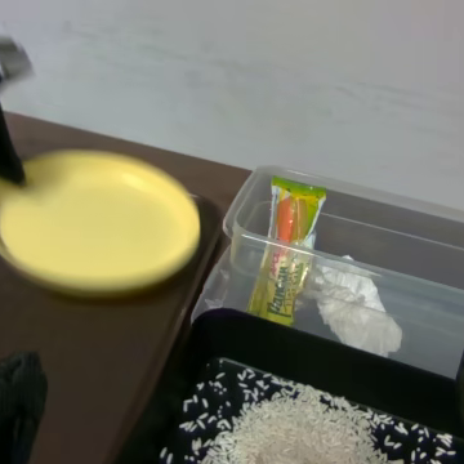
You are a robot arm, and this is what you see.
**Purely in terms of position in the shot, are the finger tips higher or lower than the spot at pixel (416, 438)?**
In the shot, the finger tips appear higher than the spot at pixel (416, 438).

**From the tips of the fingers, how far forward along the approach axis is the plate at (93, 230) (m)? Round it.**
0.28 m more.

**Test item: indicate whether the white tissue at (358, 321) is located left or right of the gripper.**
From what I can see, right.

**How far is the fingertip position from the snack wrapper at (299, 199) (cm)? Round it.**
That's about 27 cm.

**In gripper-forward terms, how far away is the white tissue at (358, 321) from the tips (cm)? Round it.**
20 cm in the pointing direction.

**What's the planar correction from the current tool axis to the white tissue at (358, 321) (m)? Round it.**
The sideways and vertical offset from the gripper's axis to the white tissue at (358, 321) is 0.09 m right and 0.13 m down.

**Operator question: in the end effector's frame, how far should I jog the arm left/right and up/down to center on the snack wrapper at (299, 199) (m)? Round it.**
The gripper should go 0.05 m right and 0.05 m down.

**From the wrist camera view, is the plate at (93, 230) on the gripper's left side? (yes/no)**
Yes

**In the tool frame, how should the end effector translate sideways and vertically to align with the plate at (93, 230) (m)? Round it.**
The sideways and vertical offset from the gripper's axis to the plate at (93, 230) is 0.14 m left and 0.09 m down.

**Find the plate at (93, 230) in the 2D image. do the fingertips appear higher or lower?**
The fingertips are lower in the 2D image.

